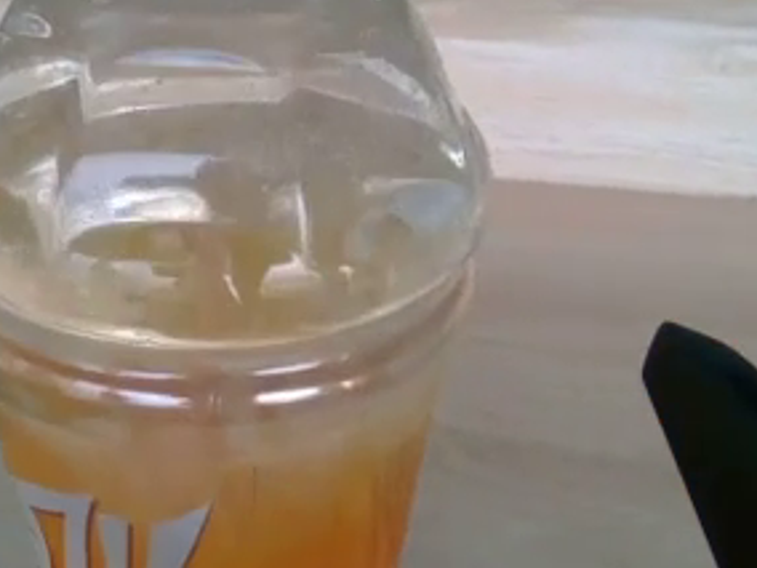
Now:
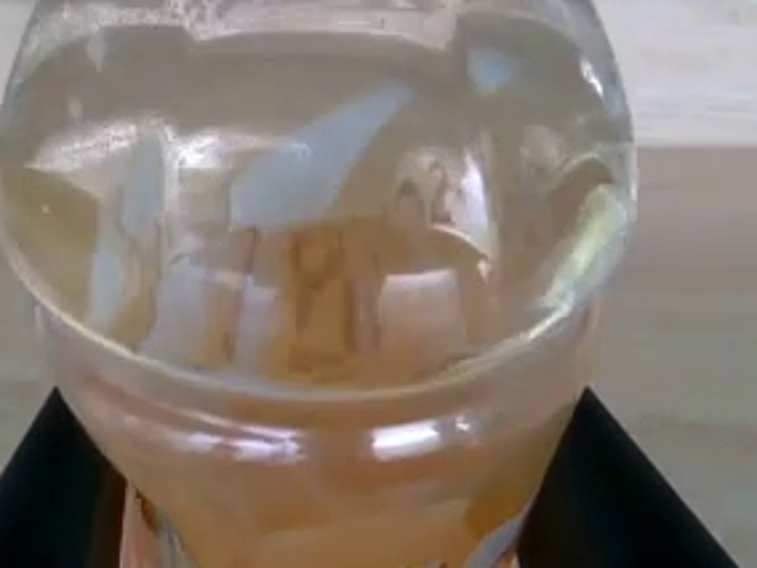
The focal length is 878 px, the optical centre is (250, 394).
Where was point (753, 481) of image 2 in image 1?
hidden
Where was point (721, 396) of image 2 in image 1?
hidden
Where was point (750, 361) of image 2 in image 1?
hidden
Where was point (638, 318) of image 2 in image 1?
[616, 360]
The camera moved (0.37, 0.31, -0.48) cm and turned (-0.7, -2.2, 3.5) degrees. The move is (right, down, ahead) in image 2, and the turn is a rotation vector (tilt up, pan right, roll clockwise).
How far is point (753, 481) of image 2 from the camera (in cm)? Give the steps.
Match in image 1: hidden, so can't triangulate
Depth ≈ 28.7 cm
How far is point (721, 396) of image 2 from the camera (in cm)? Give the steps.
Match in image 1: hidden, so can't triangulate
Depth ≈ 31.9 cm
